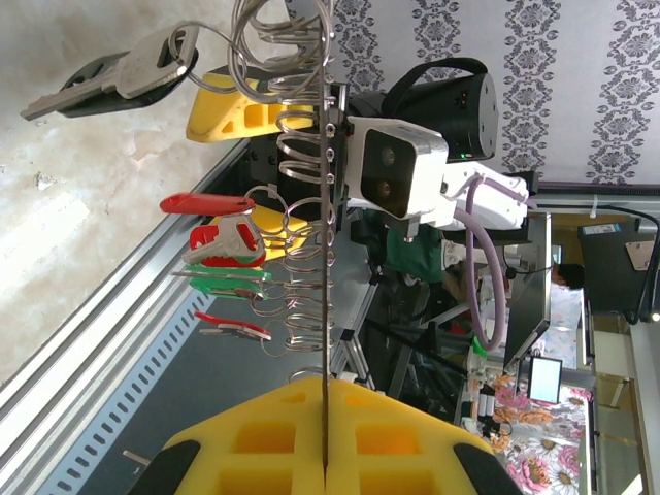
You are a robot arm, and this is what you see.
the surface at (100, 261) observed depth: 0.378 metres
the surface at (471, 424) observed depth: 3.176 metres
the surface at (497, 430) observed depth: 3.621 metres
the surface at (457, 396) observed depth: 3.305 metres
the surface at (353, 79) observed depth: 0.736 metres
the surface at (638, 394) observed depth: 4.134 metres
